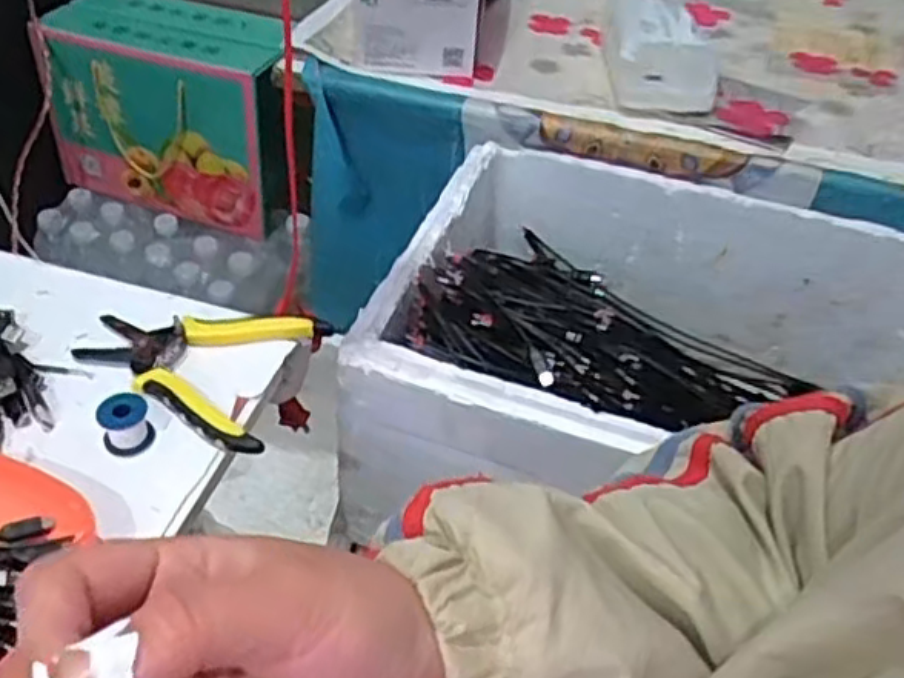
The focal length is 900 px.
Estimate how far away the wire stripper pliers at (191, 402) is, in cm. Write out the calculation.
Edges: (107, 328), (332, 328)
Real size across the view ≈ 15.0 cm
Apparent size = 332 - 107 = 225 px
Distance from the camera = focal length · real size / apparent size = 900 · 15.0 / 225 = 60.0 cm
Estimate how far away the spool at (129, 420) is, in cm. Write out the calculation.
Edges: (117, 393), (133, 455)
Real size across the view ≈ 4.0 cm
Apparent size = √((133 - 117)² + (455 - 393)²) = 64 px
Distance from the camera = focal length · real size / apparent size = 900 · 4.0 / 64 = 56.2 cm
